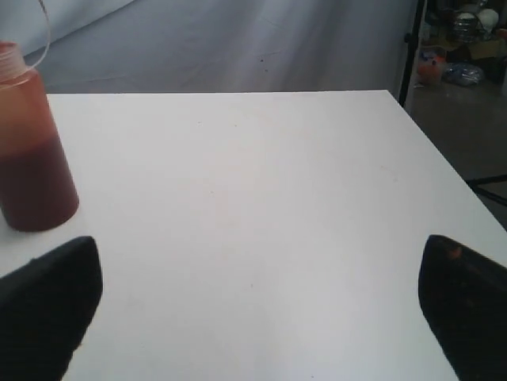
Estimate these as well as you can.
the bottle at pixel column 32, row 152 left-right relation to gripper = Left.
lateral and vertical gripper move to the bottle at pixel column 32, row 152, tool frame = Left: 7.7 in / down: 1.2 in.
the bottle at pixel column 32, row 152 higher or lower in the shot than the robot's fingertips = Higher.
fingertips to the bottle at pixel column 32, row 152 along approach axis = 9.4 in.
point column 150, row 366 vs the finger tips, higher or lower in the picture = Lower.
